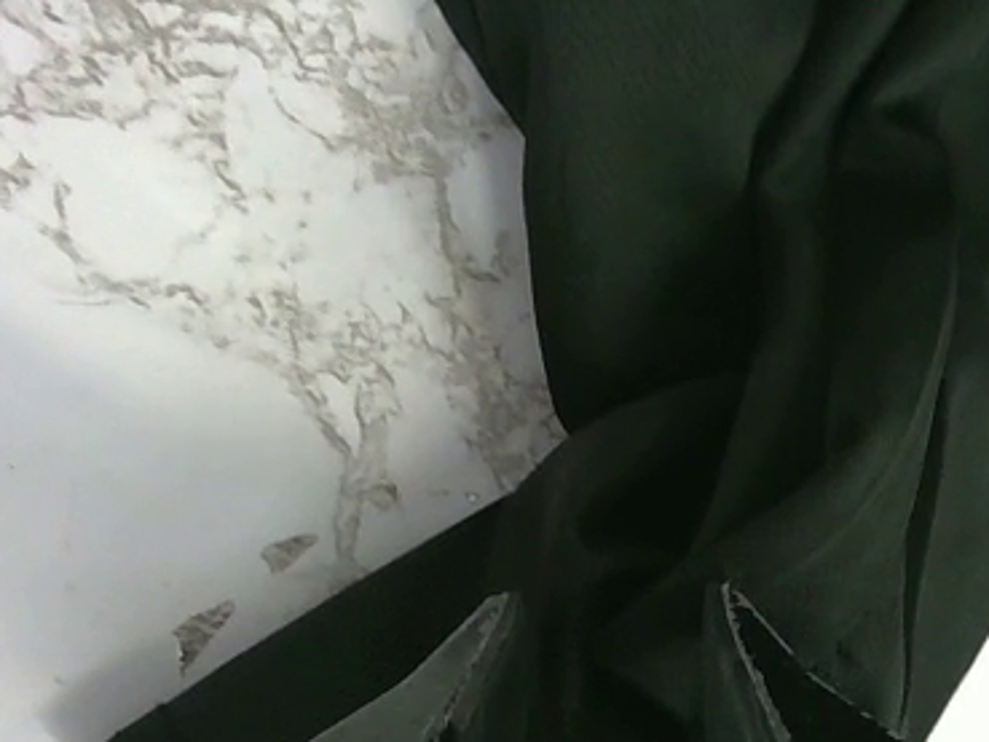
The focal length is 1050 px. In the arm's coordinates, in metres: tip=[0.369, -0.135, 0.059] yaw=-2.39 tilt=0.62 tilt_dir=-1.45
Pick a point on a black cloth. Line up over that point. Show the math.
Black cloth: at (888, 116)
Going straight down, the gripper lands at: (580, 579)
Offset right in the picture ≈ 0.067 m
Offset up in the picture ≈ 0.063 m
Picture right, in the arm's axes = (cos(yaw), sin(yaw)) = (cos(-2.39), sin(-2.39)) = (-0.731, -0.683)
Picture up, in the arm's axes = (-sin(yaw), cos(yaw)) = (0.683, -0.731)
Move = offset right × picture right + offset up × picture up = 0.067 × (-0.731, -0.683) + 0.063 × (0.683, -0.731) = (-0.006, -0.092) m
Goal = tip + move = (0.369, -0.135) + (-0.006, -0.092) = (0.363, -0.227) m
Length of the move = √((-0.006)² + (-0.092)²) = 0.092 m
Lined up before the move (within 0.02 m)? 0.092 ≥ 0.02, so no
